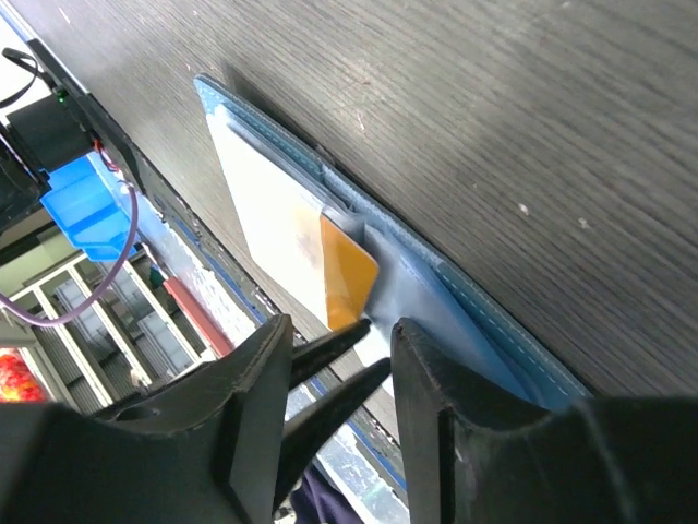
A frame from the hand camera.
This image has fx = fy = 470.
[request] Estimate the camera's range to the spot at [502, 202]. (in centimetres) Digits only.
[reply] 9.0
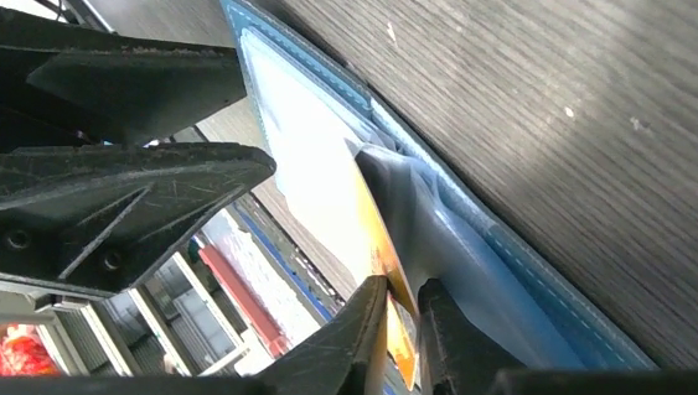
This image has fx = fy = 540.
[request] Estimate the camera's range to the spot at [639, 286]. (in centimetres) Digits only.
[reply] 8.8
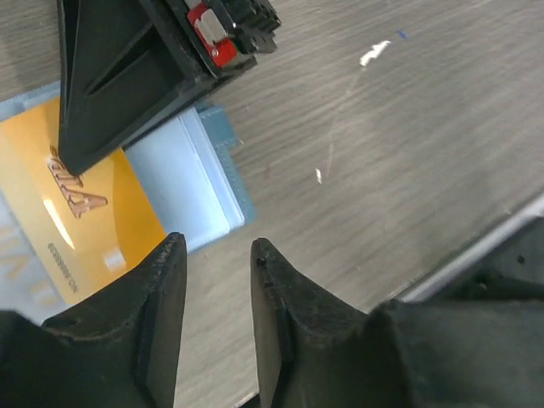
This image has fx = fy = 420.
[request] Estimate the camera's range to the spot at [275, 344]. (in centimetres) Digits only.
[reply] 7.7
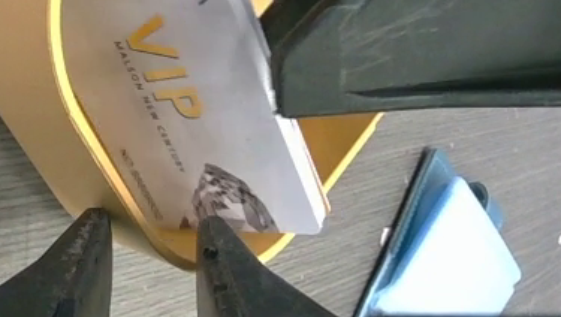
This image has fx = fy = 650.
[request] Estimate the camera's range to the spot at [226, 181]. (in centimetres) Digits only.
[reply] 15.3
